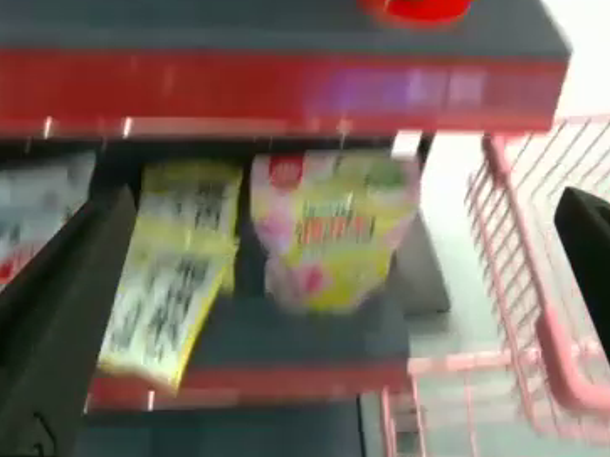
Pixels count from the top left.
How far off is the surface at (383, 108) from whoever took this picture in centimetres? Roughly is fine. Digits only.
30
How far off is the surface at (118, 420) from whoever took this picture in centimetres? Roughly is fine. Digits only.
95
How far off is the surface at (583, 14) from whoever took this picture in centimetres? Roughly is fine. Digits only.
210
